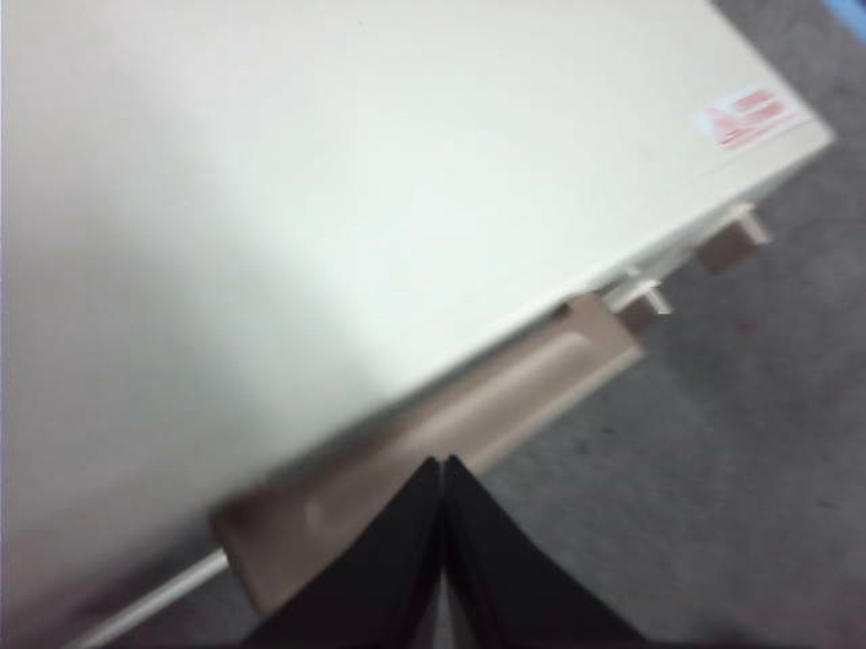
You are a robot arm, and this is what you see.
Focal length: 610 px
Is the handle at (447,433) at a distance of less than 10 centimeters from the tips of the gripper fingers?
yes
